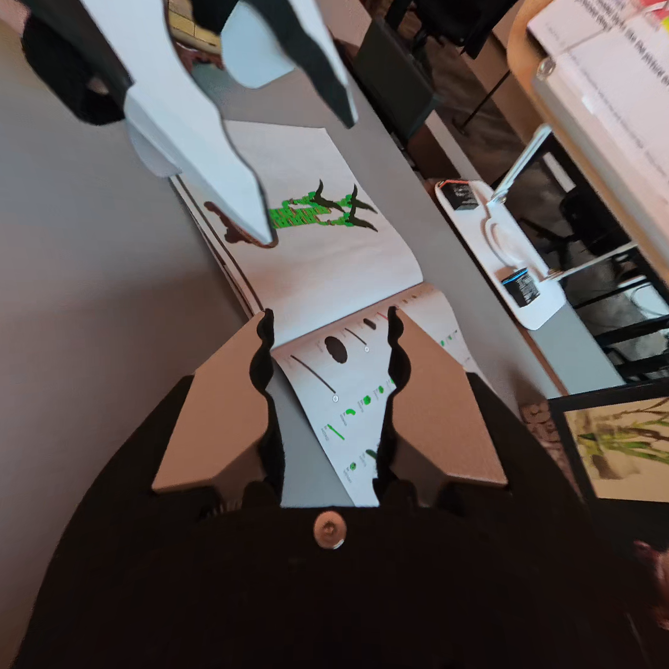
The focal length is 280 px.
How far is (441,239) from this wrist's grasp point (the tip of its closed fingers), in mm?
233

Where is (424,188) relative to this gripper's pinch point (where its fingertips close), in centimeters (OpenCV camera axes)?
(11.9, -17.7, 21.3)

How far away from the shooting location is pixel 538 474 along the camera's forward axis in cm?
6.3

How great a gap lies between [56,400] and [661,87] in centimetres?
44.4

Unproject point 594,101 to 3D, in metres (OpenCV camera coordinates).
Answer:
(0.218, -0.195, 0.235)

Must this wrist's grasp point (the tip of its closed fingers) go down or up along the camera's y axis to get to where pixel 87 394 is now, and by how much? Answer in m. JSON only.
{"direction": "down", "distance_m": 0.041}

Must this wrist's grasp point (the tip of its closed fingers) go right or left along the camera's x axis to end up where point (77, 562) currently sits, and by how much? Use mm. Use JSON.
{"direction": "left", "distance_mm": 44}

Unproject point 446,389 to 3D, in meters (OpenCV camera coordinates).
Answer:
(0.034, 0.017, 0.085)

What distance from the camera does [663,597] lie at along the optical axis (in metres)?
0.182

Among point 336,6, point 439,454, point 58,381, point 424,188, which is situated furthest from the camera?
point 336,6

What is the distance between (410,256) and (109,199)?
23.6 cm

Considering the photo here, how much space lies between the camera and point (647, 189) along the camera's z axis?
0.721ft

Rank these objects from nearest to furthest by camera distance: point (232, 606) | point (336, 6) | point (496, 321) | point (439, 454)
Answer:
1. point (232, 606)
2. point (439, 454)
3. point (496, 321)
4. point (336, 6)

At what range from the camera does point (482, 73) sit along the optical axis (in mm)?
3782

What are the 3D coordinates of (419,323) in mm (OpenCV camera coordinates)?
(73, -10, 241)

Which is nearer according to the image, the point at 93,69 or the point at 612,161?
the point at 93,69

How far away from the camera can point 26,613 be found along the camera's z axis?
0.098 metres

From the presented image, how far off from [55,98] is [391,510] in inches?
11.22

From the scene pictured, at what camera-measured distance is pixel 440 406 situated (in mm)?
80

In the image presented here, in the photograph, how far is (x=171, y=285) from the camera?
16.4cm

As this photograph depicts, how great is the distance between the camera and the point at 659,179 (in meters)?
0.223

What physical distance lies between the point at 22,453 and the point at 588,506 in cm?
34.9

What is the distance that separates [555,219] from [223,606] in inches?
151.31

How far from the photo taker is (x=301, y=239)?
222 millimetres

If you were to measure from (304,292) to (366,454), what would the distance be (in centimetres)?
11.7

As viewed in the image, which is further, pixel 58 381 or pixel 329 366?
pixel 329 366

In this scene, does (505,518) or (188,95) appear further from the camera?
(188,95)
